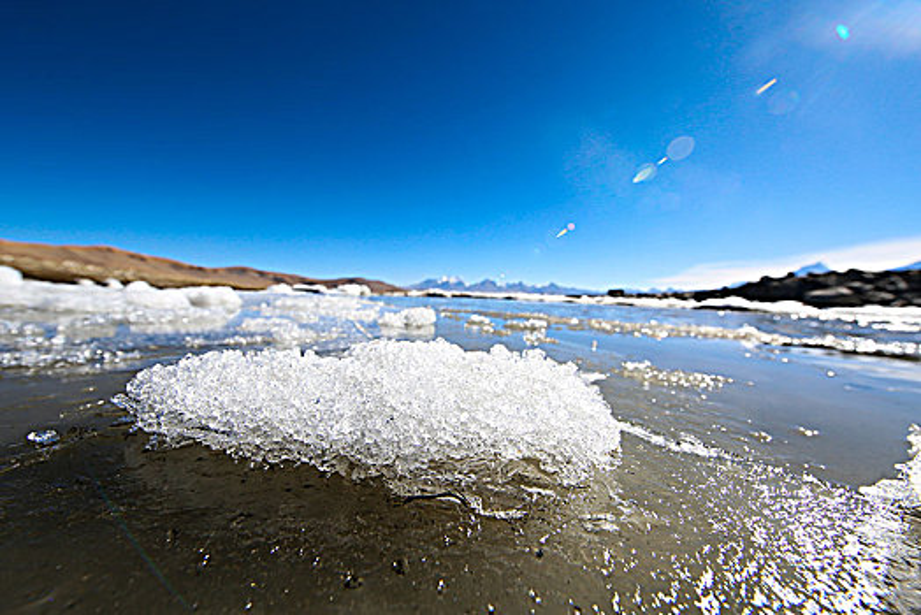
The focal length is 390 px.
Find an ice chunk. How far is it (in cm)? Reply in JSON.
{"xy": [384, 410], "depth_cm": 29.3}
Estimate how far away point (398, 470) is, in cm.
28.1
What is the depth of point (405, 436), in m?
0.287
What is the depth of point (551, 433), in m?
0.295
